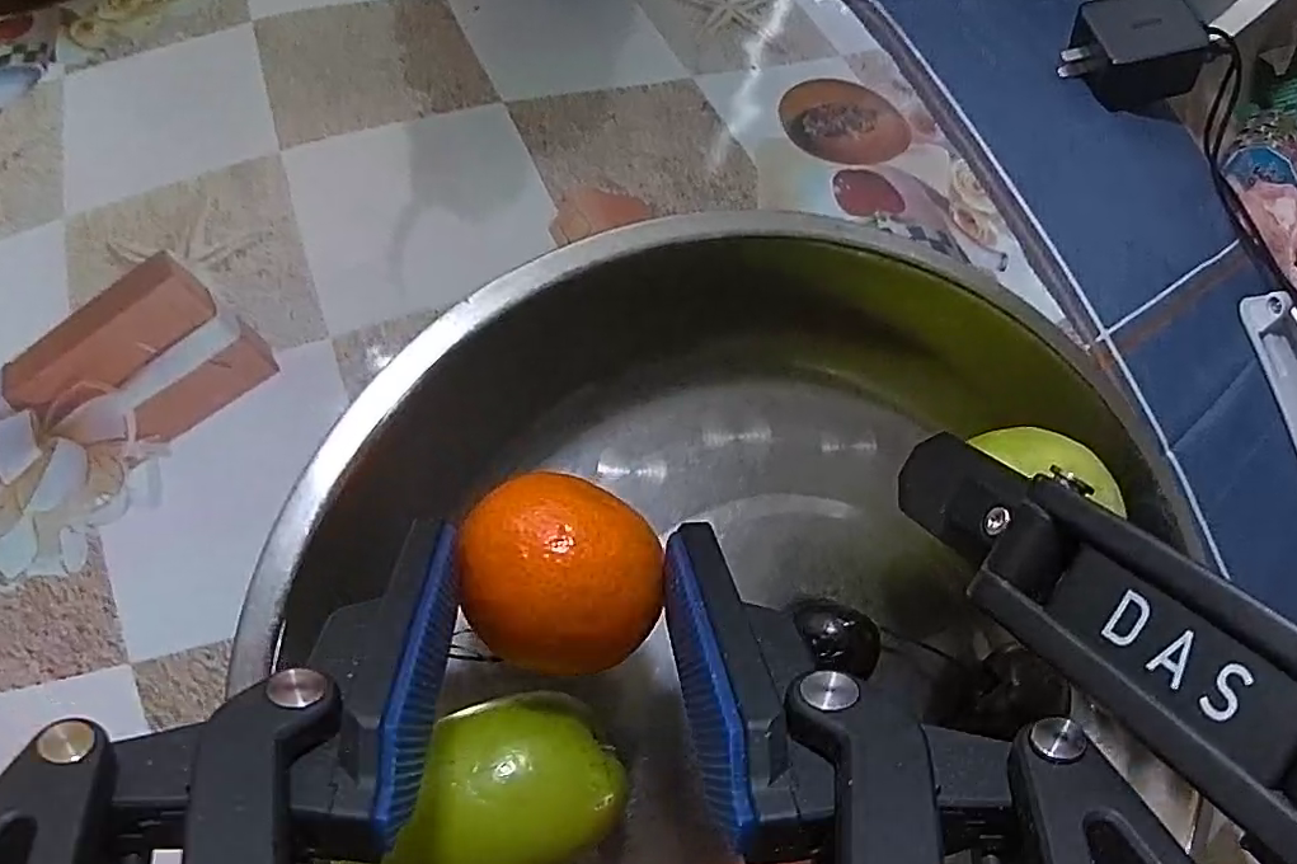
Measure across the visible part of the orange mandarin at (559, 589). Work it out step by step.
Real span: about 3.3 cm
Edges: (557, 676), (563, 471)
Apparent span = sqrt((563 - 557)^2 + (676 - 471)^2) = 205 px
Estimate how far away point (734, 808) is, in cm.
6.4
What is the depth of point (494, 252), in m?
0.202
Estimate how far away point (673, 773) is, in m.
0.149
